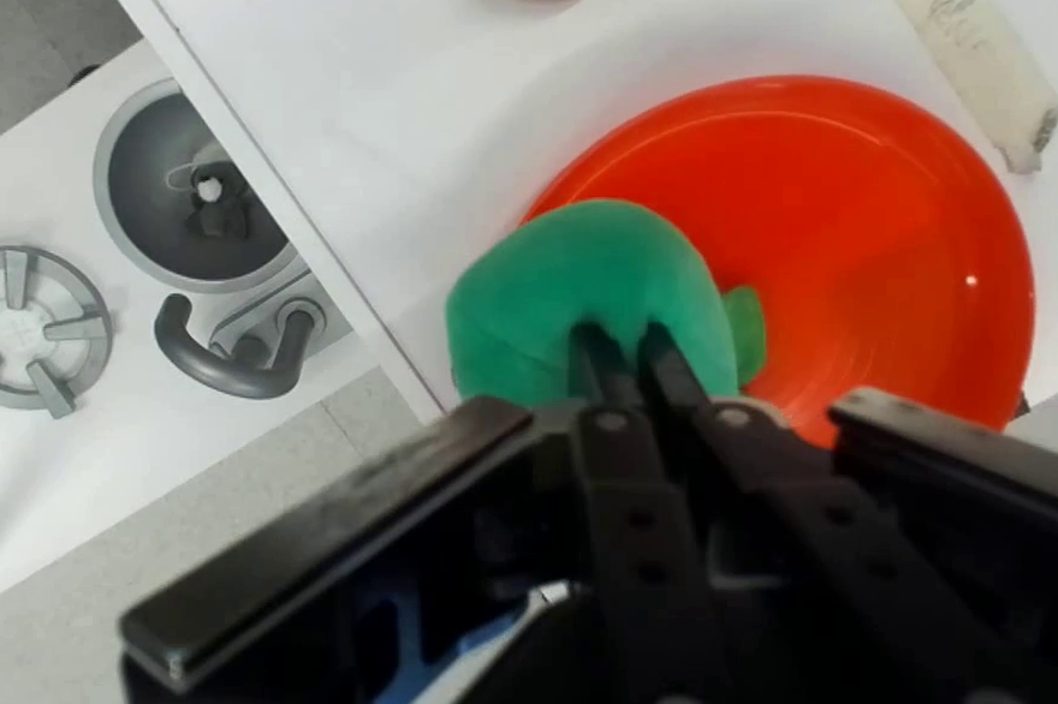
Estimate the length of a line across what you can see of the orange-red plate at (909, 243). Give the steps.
Actual size ~ 8.3 cm
Opposite edges: (762, 322), (928, 113)
Size in the image = sqrt((928 - 762)**2 + (322 - 113)**2) = 267 px
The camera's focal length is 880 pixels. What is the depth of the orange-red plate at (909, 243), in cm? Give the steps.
Distance from the camera = focal length * actual size / size in the image = 880 * 8.3 / 267 = 27.4 cm
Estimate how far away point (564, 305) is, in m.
0.172
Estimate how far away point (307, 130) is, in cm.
27.6
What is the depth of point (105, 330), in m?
0.675
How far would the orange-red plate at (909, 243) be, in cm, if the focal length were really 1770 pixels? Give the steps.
Distance from the camera = focal length * actual size / size in the image = 1770 * 8.3 / 267 = 55.0 cm
